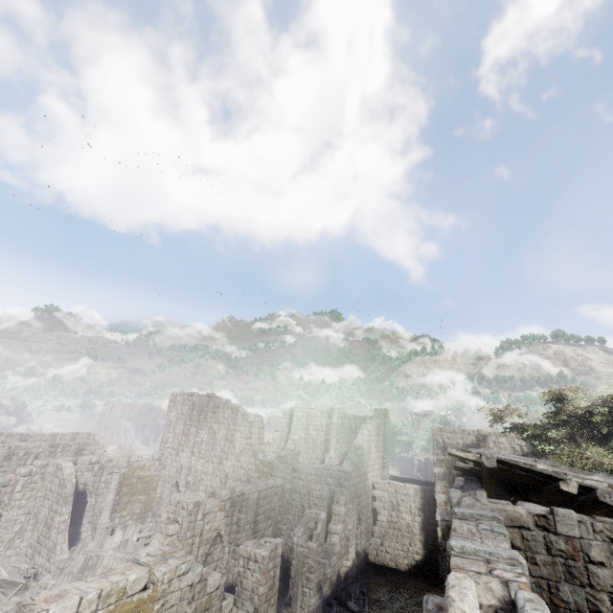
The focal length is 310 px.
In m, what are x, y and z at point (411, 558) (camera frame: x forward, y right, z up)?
(23.03, 7.88, -18.96)

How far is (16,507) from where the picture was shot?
20562mm

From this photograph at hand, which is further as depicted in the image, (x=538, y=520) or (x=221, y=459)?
(x=221, y=459)

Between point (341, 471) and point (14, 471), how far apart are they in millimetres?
24777

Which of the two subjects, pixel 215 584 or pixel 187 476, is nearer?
pixel 215 584

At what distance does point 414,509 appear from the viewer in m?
24.0

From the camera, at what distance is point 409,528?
2373cm

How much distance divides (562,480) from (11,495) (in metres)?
30.1

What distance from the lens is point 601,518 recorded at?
258 inches

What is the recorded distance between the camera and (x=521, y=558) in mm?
3592

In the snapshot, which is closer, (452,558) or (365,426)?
(452,558)

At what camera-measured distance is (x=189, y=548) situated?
15227 mm

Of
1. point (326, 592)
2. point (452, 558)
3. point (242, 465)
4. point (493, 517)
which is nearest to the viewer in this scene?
point (452, 558)

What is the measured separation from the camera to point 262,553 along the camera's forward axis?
12.8 metres

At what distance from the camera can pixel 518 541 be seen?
661 cm

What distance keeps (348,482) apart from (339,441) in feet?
35.2

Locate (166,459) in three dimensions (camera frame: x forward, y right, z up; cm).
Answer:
(3025, -1385, -1508)

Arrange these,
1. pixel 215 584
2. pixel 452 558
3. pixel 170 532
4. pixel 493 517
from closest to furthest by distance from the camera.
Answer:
pixel 452 558 < pixel 493 517 < pixel 215 584 < pixel 170 532

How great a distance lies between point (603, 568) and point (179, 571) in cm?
1048

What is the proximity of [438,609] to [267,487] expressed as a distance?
2130cm

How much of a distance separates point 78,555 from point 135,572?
17142mm

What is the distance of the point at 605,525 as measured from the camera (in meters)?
6.20

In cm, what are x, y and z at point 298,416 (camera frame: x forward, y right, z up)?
(3419, -91, -1223)
